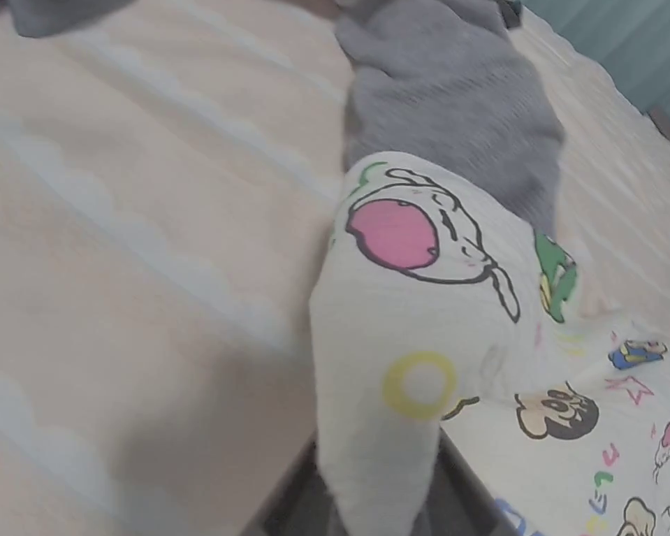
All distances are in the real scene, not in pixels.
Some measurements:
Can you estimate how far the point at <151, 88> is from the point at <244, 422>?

Around 0.163 m

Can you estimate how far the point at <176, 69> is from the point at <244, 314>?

Around 0.142 m

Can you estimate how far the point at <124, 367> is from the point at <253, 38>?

Around 0.214 m

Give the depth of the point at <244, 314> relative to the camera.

Around 0.140 m

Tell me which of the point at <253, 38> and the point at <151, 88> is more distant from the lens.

The point at <253, 38>

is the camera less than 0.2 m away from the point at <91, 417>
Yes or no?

Yes

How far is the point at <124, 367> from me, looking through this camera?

Around 0.114 m

